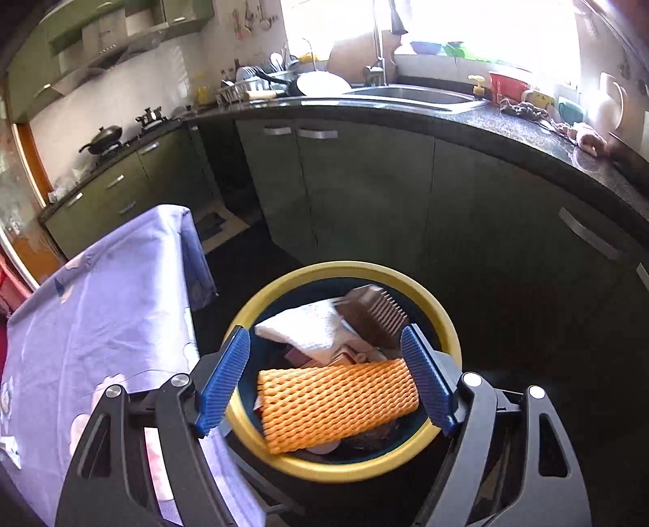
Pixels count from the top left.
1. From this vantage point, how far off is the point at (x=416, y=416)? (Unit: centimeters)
18.2
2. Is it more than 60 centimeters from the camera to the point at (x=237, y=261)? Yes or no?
Yes
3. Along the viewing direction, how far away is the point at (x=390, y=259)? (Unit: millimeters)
619
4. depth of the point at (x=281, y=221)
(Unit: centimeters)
102.5
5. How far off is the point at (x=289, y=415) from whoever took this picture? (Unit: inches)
6.5
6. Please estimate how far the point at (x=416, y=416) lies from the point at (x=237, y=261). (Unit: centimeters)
123.9
